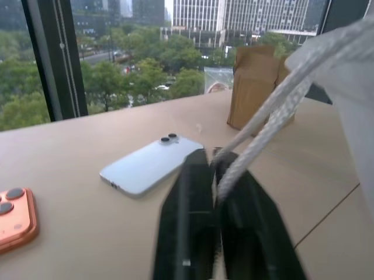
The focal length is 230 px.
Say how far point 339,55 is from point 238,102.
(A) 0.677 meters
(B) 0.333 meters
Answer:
(B)
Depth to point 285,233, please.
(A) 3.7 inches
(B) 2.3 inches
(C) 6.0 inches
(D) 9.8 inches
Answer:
(B)
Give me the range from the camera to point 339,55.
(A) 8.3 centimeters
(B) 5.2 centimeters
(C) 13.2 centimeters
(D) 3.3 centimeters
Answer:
(A)
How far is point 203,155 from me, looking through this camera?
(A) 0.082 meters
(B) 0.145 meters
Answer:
(A)
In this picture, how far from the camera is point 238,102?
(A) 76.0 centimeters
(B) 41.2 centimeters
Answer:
(B)
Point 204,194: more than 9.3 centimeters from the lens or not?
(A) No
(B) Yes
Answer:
(A)
